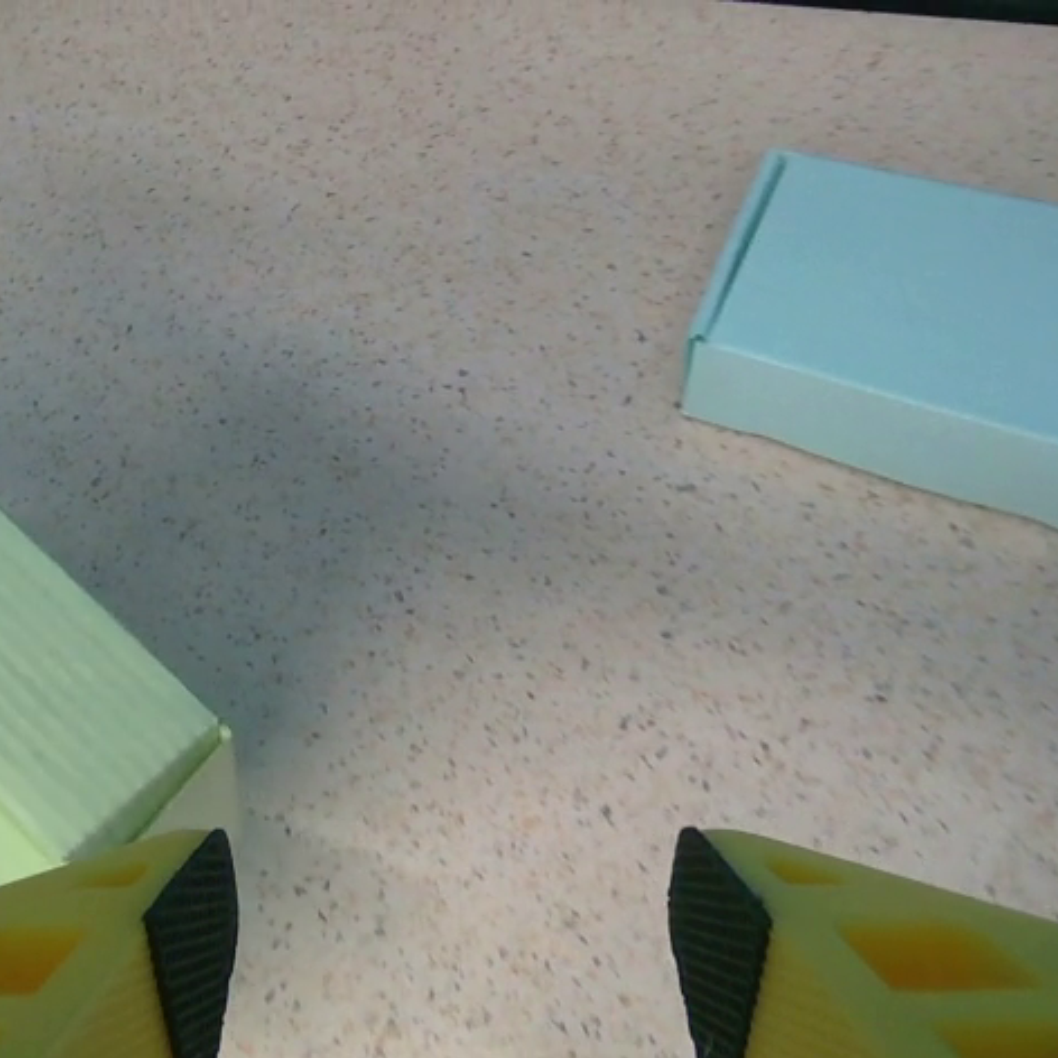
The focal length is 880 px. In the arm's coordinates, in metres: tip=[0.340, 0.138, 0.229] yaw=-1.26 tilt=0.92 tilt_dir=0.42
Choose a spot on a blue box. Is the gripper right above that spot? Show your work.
Blue box: pixel (920, 337)
Spot straight below the gripper: (551, 939)
Error right in the picture ≈ 0.143 m
Error up in the picture ≈ 0.190 m
Picture right, in the arm's axes = (cos(yaw), sin(yaw)) = (cos(-1.26), sin(-1.26)) = (0.306, -0.952)
Picture up, in the arm's axes = (-sin(yaw), cos(yaw)) = (0.952, 0.306)
Move = error right · picture right + error up · picture up = 0.143 · (0.306, -0.952) + 0.190 · (0.952, 0.306) = (0.225, -0.078) m
Goal = tip + move = (0.340, 0.138) + (0.225, -0.078) = (0.565, 0.060) m
Distance to move = √(0.225² + (-0.078)²) = 0.238 m
Lined up (within 0.02 m)? 0.238 ≥ 0.02, so no
